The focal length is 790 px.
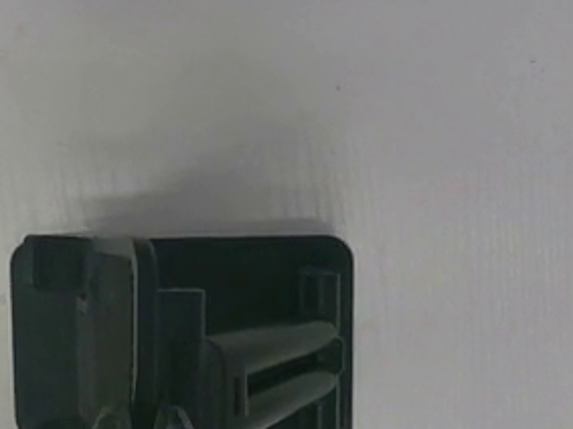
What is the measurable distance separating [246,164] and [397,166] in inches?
1.91

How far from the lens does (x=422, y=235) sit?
27.0cm

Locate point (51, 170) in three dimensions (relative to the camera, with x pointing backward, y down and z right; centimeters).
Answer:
(-26.0, -1.5, -7.8)

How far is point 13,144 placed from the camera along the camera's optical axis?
0.259 metres

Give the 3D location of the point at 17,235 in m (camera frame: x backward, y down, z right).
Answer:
(-0.261, 0.007, -0.092)

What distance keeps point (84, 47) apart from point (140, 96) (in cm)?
2.4

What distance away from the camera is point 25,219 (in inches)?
10.27

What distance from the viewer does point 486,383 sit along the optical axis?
0.274 m

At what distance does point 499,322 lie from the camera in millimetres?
272

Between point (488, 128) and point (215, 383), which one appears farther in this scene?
point (488, 128)

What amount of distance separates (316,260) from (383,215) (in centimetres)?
2.9

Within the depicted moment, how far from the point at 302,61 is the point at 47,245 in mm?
102

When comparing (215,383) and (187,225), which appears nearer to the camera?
(215,383)

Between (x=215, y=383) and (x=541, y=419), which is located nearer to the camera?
(x=215, y=383)

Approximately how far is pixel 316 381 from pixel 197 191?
7.4cm

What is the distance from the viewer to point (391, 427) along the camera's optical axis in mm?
273

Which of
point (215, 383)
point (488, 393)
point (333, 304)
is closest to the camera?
point (215, 383)

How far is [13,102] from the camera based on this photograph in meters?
0.258

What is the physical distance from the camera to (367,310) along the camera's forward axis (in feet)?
0.885

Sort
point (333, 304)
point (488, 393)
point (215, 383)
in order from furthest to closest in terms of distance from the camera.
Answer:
point (488, 393)
point (333, 304)
point (215, 383)

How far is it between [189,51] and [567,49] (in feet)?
0.383

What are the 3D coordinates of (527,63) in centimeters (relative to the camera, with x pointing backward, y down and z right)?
(-26.8, -4.5, 7.3)

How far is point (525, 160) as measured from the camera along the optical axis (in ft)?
0.886
